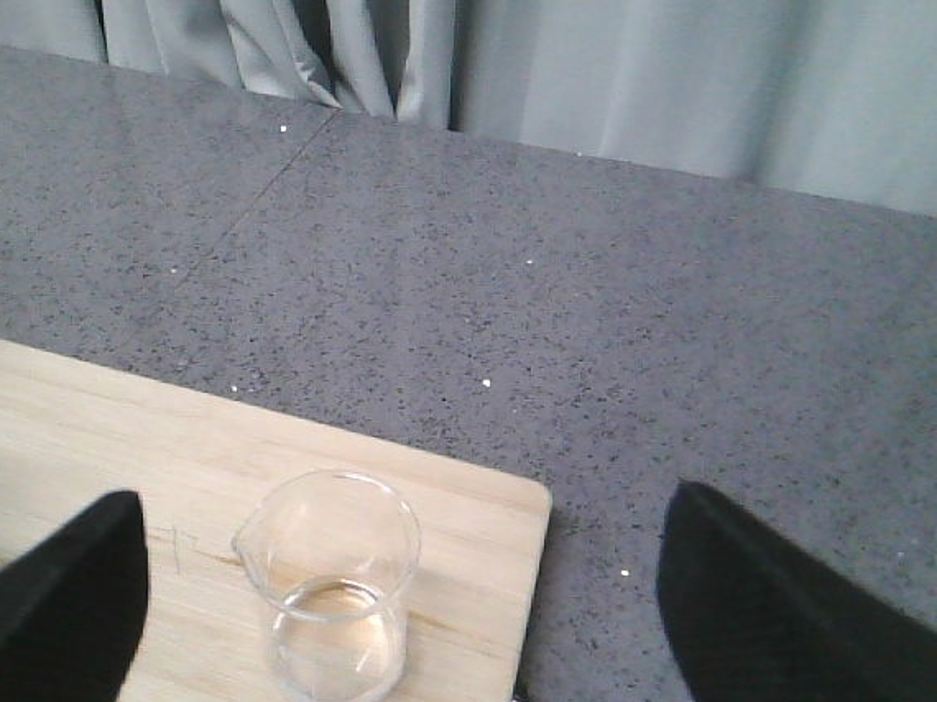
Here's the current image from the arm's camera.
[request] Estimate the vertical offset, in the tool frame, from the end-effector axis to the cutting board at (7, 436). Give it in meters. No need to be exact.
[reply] Move 0.08 m down.
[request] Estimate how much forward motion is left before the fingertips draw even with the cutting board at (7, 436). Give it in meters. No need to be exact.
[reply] 0.19 m from the fingertips.
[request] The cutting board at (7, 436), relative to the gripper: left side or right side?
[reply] left
